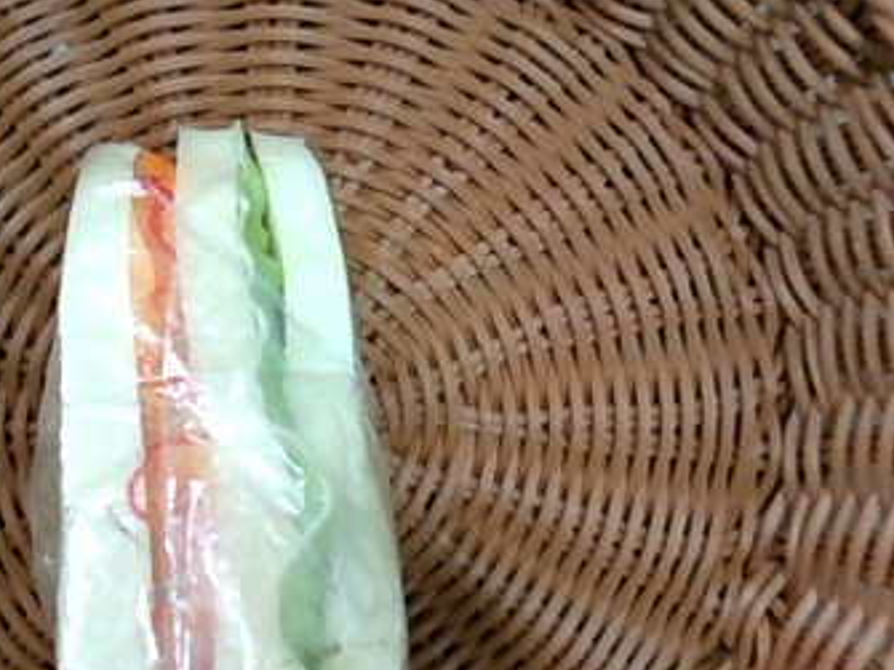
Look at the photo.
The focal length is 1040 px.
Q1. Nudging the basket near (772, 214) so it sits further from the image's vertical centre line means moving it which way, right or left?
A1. right

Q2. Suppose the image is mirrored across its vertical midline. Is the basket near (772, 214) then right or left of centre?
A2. left

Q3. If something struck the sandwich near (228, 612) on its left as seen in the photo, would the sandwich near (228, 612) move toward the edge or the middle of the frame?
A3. the middle

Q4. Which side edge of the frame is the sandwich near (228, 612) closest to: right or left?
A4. left

